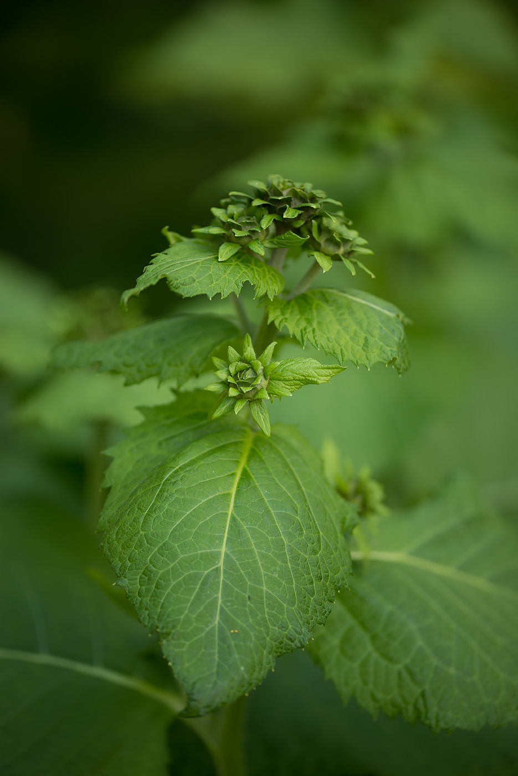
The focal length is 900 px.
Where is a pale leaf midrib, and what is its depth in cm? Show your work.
Position in the image: (228, 525)
Edges: (216, 664), (246, 429)
Apparent size = √((246 − 216)² + (664 − 429)²) = 237 px
True size ≈ 7.1 cm
Distance = focal length × true size ÷ apparent size = 900 × 7.1 ÷ 237 = 27.0 cm
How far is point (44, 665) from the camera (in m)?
0.351
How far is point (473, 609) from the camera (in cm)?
31.8
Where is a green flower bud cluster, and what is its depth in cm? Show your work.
Position in the image: (285, 223)
Edges: (211, 211), (365, 240)
Apparent size = √((365 − 211)² + (240 − 211)²) = 157 px
True size ≈ 4.5 cm
Distance = focal length × true size ÷ apparent size = 900 × 4.5 ÷ 157 = 25.8 cm
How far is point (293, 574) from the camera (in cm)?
24.6
